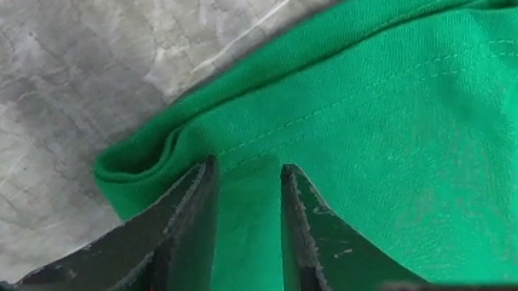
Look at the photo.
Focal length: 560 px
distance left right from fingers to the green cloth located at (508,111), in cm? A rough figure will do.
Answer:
9 centimeters to the right.
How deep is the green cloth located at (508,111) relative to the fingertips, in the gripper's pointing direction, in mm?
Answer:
41 millimeters.
